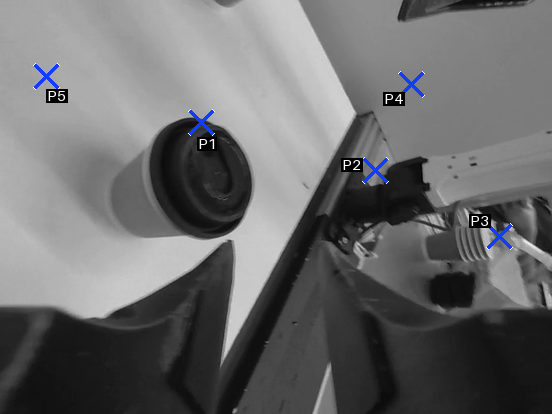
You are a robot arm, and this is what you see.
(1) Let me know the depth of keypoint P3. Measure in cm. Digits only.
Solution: 88.3
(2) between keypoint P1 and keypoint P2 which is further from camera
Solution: keypoint P2
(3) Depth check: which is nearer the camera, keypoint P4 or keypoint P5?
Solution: keypoint P5
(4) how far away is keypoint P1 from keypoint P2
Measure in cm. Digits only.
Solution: 54.9
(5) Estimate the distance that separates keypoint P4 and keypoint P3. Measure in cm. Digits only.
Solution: 47.7
